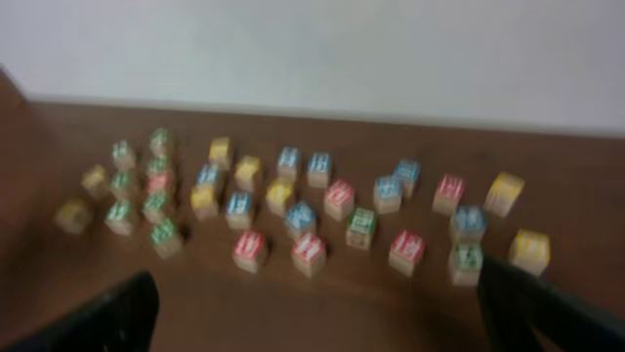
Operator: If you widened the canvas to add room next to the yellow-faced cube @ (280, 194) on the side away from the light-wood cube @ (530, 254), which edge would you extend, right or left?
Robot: left
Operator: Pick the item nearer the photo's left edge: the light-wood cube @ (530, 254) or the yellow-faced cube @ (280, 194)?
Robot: the yellow-faced cube
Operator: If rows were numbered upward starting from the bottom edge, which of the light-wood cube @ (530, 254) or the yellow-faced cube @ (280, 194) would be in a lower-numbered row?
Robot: the light-wood cube
